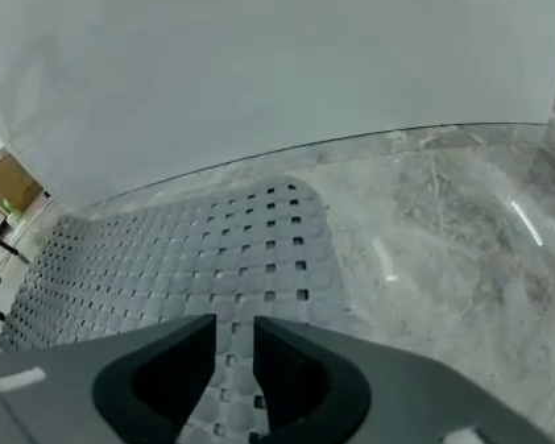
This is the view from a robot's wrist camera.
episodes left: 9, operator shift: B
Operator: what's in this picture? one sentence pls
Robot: A wrist or gripper camera view of a gray perforated mat on a marbled, glossy surface, with dark gripper jaws at the bottom edge.
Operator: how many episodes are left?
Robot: 9 episodes
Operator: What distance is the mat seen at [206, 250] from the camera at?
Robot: 22.1cm
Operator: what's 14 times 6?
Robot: 84
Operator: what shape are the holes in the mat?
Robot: They're small and roughly square.
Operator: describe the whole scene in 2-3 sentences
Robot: A gray mat full of small holes lies on a shiny gray marble-look surface, with a plain pale panel or wall behind it. Dark gripper fingers come in from the bottom edge. At the far left there's a bit of clutter, including something brown and something bright green.
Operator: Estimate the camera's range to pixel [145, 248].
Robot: 24.6cm
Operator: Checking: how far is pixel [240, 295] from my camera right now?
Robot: 17.7cm
